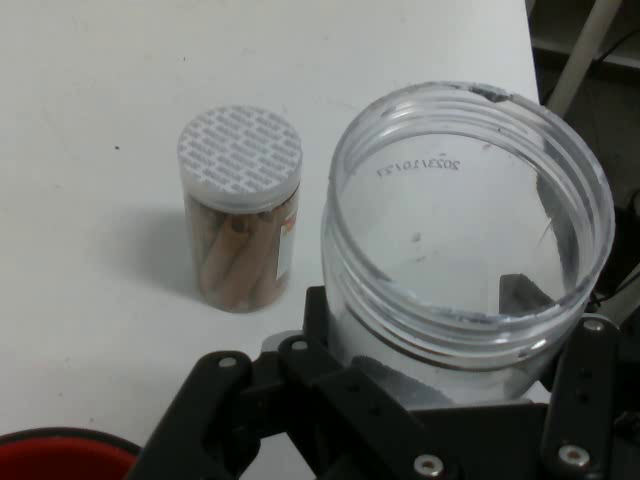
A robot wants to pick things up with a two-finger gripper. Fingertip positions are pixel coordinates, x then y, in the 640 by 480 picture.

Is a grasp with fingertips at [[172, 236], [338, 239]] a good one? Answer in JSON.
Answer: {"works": false, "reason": "slips"}

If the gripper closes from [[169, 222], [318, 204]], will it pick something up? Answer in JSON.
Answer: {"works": true}

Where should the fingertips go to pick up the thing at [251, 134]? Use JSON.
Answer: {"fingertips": [[160, 185], [317, 186]]}

